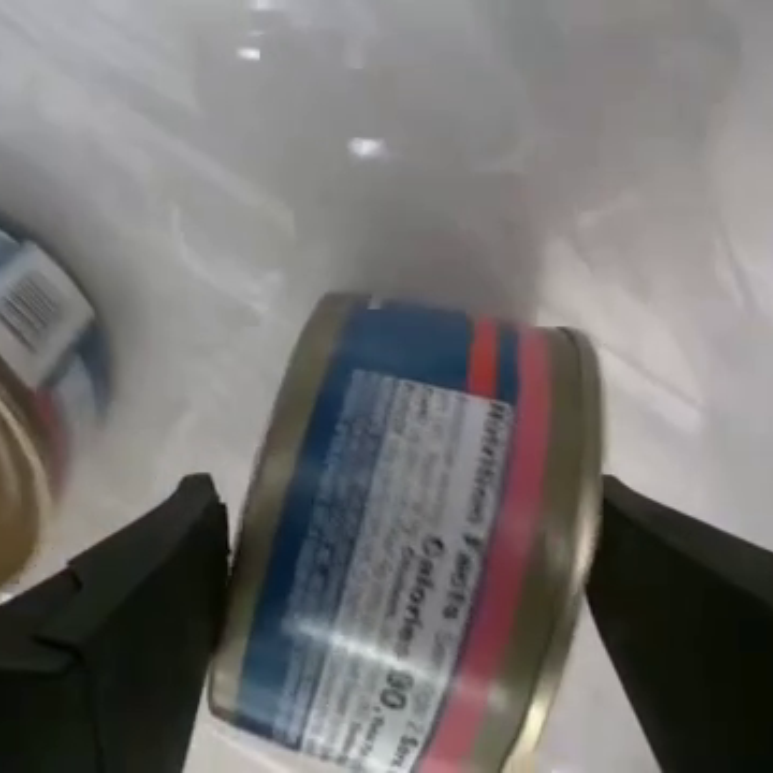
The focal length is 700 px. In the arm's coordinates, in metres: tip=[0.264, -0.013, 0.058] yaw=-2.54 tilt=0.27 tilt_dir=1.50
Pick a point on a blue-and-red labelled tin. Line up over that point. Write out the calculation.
Blue-and-red labelled tin: pixel (417, 535)
Going straight down, the gripper lands at: (399, 515)
Offset right in the picture ≈ 0.003 m
Offset up in the picture ≈ 0.010 m (as if seen from straight overhead; perspective puts the point's pixel below the landing spot)
Picture right, in the arm's axes = (cos(yaw), sin(yaw)) = (cos(-2.54), sin(-2.54)) = (-0.824, -0.566)
Picture up, in the arm's axes = (-sin(yaw), cos(yaw)) = (0.566, -0.824)
Move = offset right × picture right + offset up × picture up = 0.003 × (-0.824, -0.566) + 0.010 × (0.566, -0.824) = (0.003, -0.010) m
New position = tip + move = (0.264, -0.013) + (0.003, -0.010) = (0.267, -0.023) m
Length of the move = √(0.003² + (-0.010)²) = 0.010 m
Lined up before moving (within 0.02 m)? 0.010 < 0.02, so yes
